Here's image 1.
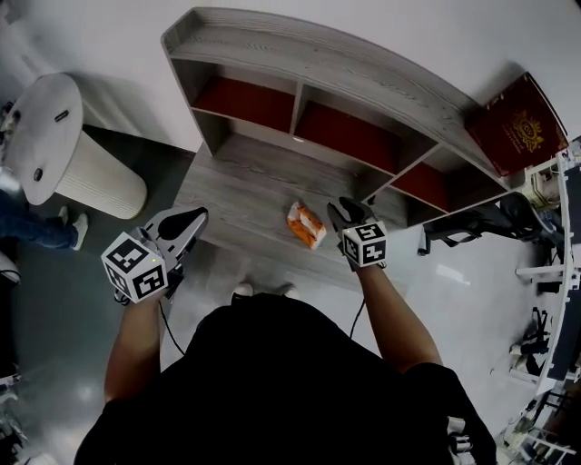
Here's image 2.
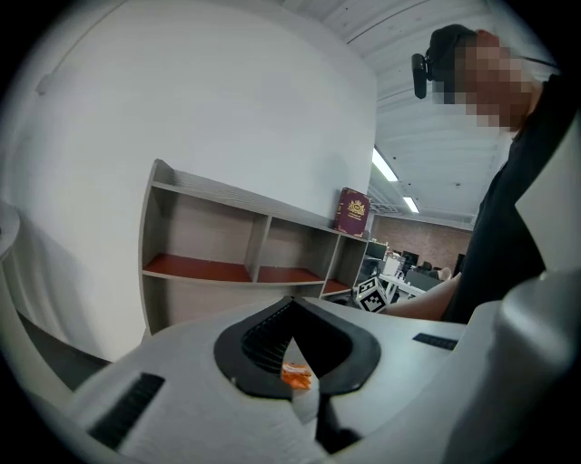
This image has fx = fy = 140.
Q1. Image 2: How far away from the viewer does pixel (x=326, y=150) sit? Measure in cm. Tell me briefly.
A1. Roughly 60.1 cm.

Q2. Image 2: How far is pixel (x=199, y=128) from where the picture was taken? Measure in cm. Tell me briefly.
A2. Somewhere near 33.9 cm.

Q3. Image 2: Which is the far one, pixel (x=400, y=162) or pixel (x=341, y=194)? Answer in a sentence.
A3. Pixel (x=400, y=162) is deeper.

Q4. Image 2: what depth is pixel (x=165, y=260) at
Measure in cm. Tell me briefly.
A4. Depth: 31.9 cm.

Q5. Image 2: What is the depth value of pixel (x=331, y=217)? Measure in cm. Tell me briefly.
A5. Approximately 68.2 cm.

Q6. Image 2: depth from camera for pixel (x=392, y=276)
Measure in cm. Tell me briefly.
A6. Looks like 211.1 cm.

